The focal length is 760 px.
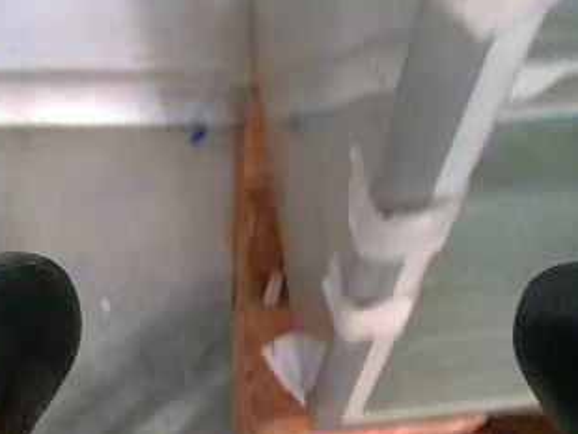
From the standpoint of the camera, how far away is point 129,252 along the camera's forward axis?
0.81 m

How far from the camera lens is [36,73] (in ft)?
2.71

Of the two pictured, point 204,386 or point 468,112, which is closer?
point 468,112

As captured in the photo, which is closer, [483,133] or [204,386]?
[483,133]

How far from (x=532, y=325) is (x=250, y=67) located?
0.75m

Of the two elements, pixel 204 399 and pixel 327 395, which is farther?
pixel 204 399

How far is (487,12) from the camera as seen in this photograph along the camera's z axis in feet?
0.51

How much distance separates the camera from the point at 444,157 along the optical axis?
0.20 m

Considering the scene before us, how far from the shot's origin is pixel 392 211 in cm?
23.1

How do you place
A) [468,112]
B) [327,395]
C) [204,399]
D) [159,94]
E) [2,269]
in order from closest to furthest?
[2,269], [468,112], [327,395], [204,399], [159,94]

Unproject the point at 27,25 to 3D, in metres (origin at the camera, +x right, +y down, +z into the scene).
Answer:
(-0.266, -0.194, 0.763)

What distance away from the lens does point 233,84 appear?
85.3 cm

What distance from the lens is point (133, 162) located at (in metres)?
0.86

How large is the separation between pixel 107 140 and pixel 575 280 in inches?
32.17

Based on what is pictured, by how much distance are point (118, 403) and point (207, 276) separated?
0.524 ft

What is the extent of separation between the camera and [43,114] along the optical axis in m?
0.86

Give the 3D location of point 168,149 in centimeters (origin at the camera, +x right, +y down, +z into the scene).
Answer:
(-13.9, -7.7, 86.8)

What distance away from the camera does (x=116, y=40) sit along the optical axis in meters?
0.79

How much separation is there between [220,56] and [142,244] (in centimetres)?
21.9

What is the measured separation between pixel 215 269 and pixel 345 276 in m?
0.53

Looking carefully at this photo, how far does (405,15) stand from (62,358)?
0.367ft

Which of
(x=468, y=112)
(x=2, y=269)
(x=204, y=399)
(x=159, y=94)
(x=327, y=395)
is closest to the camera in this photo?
(x=2, y=269)

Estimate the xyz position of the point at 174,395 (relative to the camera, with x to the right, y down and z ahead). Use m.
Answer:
(-0.114, 0.177, 0.738)
